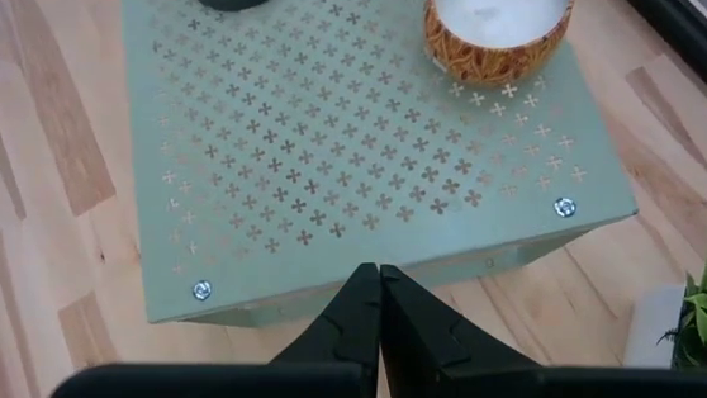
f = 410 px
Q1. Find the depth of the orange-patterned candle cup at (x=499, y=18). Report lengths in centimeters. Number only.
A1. 18.0

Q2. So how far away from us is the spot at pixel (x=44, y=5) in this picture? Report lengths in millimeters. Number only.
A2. 450

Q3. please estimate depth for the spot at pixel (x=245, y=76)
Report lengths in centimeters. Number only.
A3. 21.9

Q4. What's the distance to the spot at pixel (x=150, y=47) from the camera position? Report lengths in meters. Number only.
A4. 0.230

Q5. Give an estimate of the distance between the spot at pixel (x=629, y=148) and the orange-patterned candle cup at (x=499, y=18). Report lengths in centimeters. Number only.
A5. 23.3

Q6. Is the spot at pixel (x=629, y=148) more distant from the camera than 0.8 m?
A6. no

